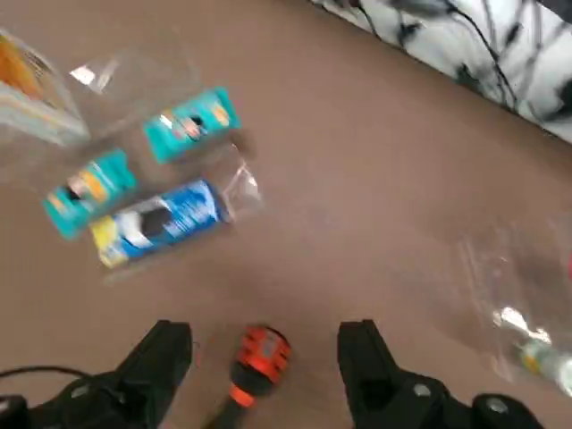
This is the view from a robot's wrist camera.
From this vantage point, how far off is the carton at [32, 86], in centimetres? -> about 35.4 centimetres
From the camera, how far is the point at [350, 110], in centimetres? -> about 56.8 centimetres
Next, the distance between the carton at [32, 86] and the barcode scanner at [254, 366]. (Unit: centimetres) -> about 42.3 centimetres
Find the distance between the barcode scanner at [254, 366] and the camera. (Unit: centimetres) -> about 47.7 centimetres
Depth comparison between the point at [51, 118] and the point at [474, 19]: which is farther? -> the point at [474, 19]
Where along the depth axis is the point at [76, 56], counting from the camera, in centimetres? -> about 58.8 centimetres
